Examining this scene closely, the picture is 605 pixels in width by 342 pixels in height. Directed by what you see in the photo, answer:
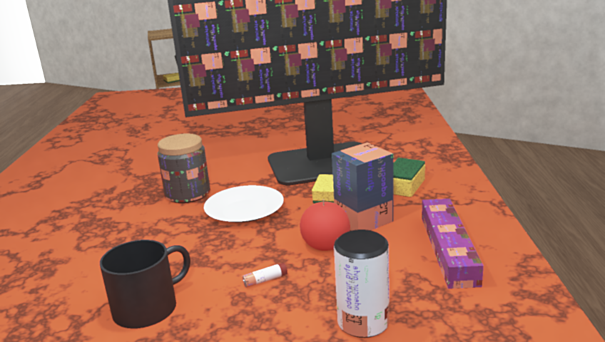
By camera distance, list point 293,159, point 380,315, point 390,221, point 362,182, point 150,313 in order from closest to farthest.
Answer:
1. point 380,315
2. point 150,313
3. point 362,182
4. point 390,221
5. point 293,159

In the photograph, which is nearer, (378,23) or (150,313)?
(150,313)

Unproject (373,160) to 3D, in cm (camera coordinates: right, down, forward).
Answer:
(11.3, -1.6, 92.3)

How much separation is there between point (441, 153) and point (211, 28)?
0.55m

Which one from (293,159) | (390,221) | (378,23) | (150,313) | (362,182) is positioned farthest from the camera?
(293,159)

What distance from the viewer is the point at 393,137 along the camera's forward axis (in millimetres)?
1364

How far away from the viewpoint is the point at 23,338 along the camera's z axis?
0.77 m

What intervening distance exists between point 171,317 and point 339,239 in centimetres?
26.3

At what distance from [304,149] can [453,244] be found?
0.53 m

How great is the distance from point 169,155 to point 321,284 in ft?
1.35

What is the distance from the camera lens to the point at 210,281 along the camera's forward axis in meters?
0.86

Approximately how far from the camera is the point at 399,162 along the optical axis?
1124mm

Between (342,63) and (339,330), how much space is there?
598 mm

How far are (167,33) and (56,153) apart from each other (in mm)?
1260

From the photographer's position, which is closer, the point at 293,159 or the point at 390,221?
the point at 390,221

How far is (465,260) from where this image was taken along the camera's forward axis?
80.2 centimetres

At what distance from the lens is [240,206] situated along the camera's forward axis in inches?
42.32

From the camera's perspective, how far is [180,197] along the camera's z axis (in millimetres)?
1100

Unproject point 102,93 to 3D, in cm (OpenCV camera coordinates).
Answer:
(-66.0, -25.5, 191.6)

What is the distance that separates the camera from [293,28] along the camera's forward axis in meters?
1.12

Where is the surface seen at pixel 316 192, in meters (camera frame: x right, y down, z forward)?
(0.025, 0.040, 1.062)

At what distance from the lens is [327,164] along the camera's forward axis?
121.7 cm
